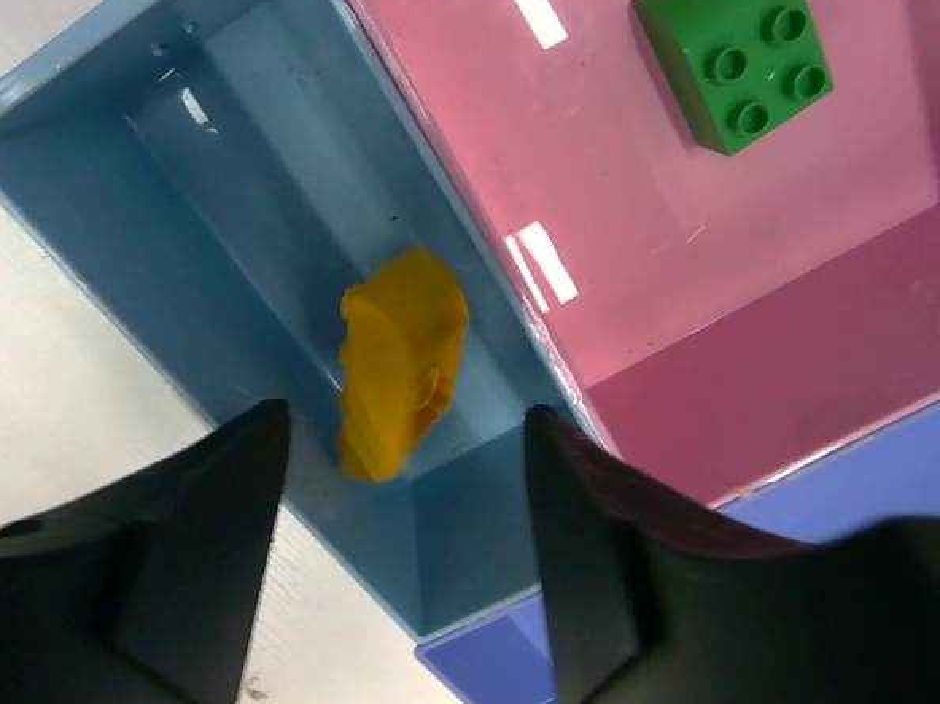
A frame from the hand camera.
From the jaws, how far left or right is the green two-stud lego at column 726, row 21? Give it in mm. 80 millimeters right.
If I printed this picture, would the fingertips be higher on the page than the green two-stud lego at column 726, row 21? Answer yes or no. No.
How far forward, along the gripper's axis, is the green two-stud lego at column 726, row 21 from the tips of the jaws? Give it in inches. Roughly 3.1 inches.
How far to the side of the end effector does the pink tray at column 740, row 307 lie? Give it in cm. 11.6 centimeters right.
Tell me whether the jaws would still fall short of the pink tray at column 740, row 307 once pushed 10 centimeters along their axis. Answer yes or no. No.
